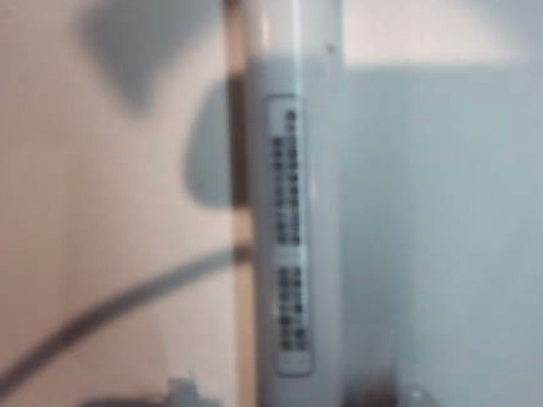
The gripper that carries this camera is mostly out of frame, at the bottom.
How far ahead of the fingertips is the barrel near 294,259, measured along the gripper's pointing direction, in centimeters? 0.7 centimeters.
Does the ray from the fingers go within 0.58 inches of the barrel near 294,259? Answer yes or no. No.
